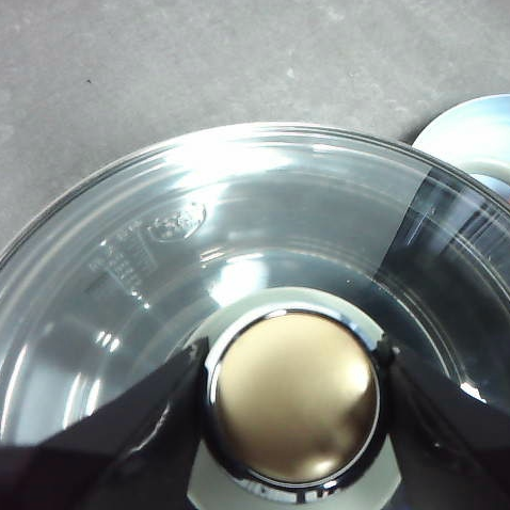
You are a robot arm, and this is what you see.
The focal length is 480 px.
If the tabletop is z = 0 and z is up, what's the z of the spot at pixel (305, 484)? 198 mm.
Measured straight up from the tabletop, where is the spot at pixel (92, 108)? 0 mm.
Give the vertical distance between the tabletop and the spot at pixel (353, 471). 197 mm.
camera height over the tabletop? 311 mm.
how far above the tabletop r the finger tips 177 mm.
